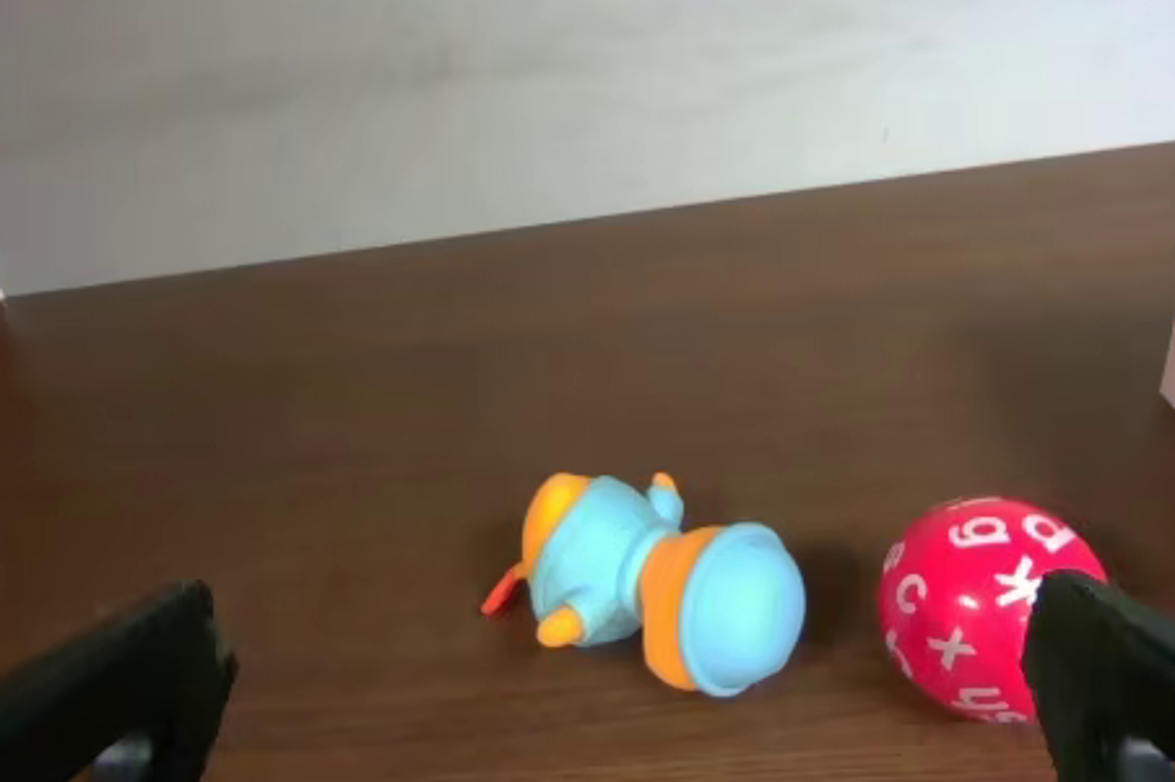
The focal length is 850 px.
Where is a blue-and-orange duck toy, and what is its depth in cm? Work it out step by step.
Position in the image: (622, 575)
Edges: (525, 521), (790, 647)
Size in pixels = √((790 − 525)² + (647 − 521)²) = 293 px
True size ≈ 10.2 cm
Depth = focal length × true size / size in pixels = 850 × 10.2 / 293 = 29.6 cm
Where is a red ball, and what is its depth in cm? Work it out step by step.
Position in the image: (970, 562)
Edges: (930, 695), (1027, 505)
Size in pixels = √((1027 − 930)² + (695 − 505)²) = 213 px
True size ≈ 6.1 cm
Depth = focal length × true size / size in pixels = 850 × 6.1 / 213 = 24.3 cm
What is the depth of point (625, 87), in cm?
58.2
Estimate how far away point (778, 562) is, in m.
0.265
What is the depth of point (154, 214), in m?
0.635
